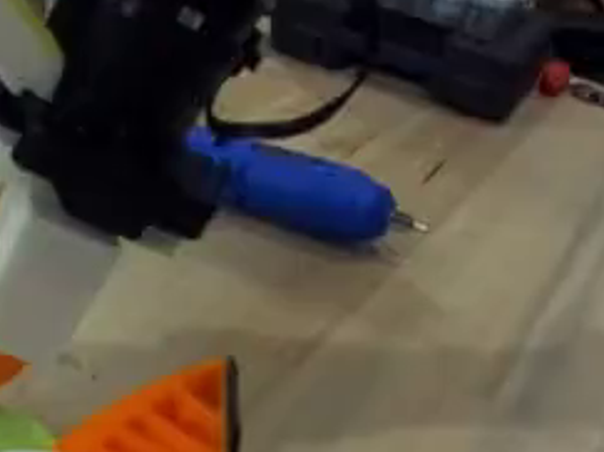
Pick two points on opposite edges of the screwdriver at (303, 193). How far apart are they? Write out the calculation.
Physical size ≈ 4.6 cm
Edges: (293, 229), (314, 157)
Size in pixels = √((314 - 293)² + (229 - 157)²) = 75 px
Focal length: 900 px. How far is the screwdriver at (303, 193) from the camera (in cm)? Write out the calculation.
Depth = focal length · physical size / size in pixels = 900 · 4.6 / 75 = 55.2 cm
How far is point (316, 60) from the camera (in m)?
0.833
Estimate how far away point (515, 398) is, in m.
0.473
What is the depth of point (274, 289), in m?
0.523
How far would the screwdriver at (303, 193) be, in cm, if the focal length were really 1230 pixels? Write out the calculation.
Depth = focal length · physical size / size in pixels = 1230 · 4.6 / 75 = 75.4 cm
